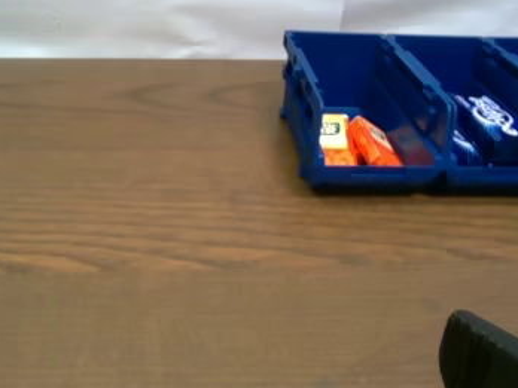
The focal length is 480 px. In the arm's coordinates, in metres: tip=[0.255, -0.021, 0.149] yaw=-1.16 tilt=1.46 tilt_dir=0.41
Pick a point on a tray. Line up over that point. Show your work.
Tray: at (305, 115)
Spot straight below the gripper: below the picture
Offset right in the picture ≈ 0.073 m
Offset up in the picture ≈ 0.292 m
Picture right, in the arm's axes = (cos(yaw), sin(yaw)) = (cos(-1.16), sin(-1.16)) = (0.399, -0.917)
Picture up, in the arm's axes = (-sin(yaw), cos(yaw)) = (0.917, 0.399)
Move = offset right · picture right + offset up · picture up = 0.073 · (0.399, -0.917) + 0.292 · (0.917, 0.399) = (0.297, 0.050) m
New position = tip + move = (0.255, -0.021) + (0.297, 0.050) = (0.552, 0.029) m
Length of the move = √(0.297² + 0.050²) = 0.301 m
Already lined up (within 0.02 m)? 0.301 ≥ 0.02, so no
